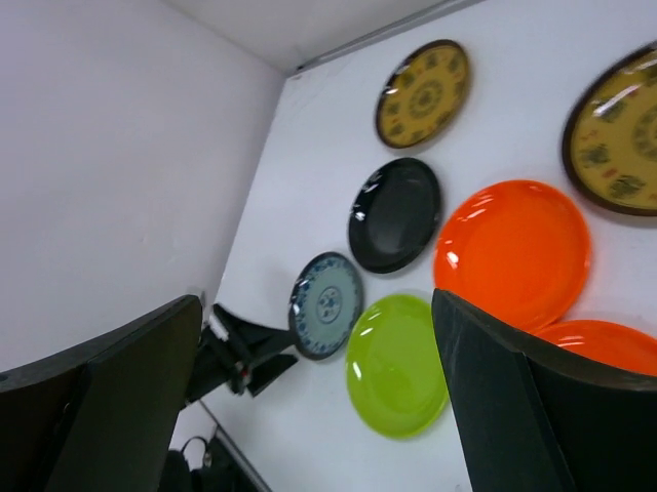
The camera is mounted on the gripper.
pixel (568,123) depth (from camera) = 0.362 meters
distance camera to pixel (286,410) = 0.581 meters
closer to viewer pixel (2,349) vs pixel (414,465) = Pixel (414,465)
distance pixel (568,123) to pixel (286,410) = 0.494 meters
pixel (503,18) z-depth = 0.469 meters
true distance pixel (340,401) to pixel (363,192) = 0.274 meters
